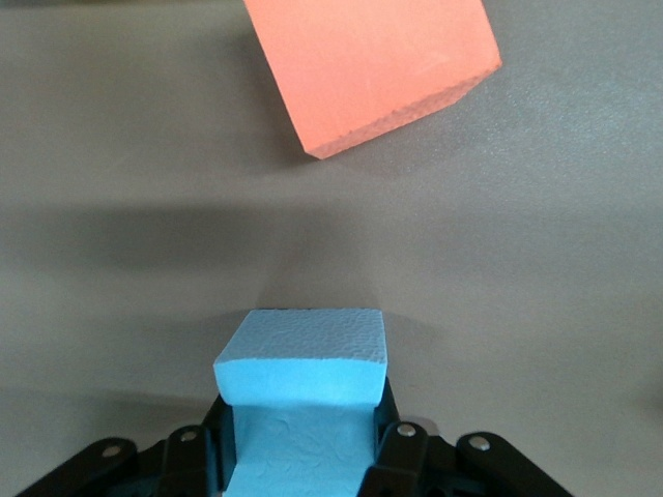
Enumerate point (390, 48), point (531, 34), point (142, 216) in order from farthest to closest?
1. point (142, 216)
2. point (531, 34)
3. point (390, 48)

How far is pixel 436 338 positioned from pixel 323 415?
0.075 metres

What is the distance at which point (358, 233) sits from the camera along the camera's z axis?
0.178 m

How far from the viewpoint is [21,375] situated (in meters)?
0.205

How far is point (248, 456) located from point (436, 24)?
0.474 feet

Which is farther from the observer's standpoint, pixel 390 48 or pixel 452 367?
pixel 452 367

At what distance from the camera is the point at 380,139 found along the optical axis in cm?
17.0

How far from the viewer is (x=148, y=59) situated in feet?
0.564

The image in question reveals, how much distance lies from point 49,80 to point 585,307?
26.0 cm

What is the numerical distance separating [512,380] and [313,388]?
10.7 centimetres

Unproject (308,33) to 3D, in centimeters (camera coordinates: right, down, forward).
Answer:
(-0.7, -5.9, 10.9)

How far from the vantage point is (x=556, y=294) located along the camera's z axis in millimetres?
177

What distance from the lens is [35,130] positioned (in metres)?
0.182

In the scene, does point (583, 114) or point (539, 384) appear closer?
point (583, 114)

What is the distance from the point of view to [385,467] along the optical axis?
0.093 meters

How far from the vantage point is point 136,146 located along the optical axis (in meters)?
0.179

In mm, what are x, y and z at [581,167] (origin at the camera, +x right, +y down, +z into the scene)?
(104, -35, 167)

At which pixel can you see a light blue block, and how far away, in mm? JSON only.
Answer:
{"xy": [304, 364], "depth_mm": 128}
